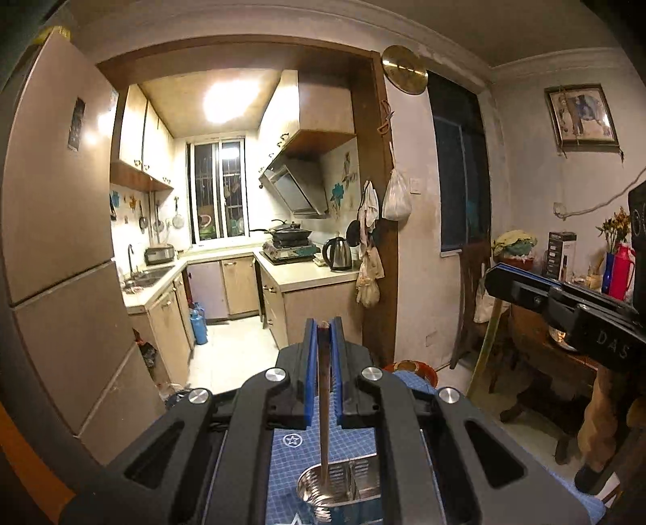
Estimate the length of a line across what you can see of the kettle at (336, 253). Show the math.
Actual size ≈ 19.0 cm
Edges: (322, 256), (351, 251)
Apparent size = sqrt((351 - 322)^2 + (256 - 251)^2) = 29 px
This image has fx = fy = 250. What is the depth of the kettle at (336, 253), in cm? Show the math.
Depth = focal length * actual size / apparent size = 250 * 19.0 / 29 = 163.8 cm
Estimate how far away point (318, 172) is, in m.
1.97
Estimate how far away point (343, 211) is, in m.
1.76
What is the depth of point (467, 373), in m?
1.53
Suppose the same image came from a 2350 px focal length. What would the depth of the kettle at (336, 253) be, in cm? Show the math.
Depth = focal length * actual size / apparent size = 2350 * 19.0 / 29 = 1539.7 cm
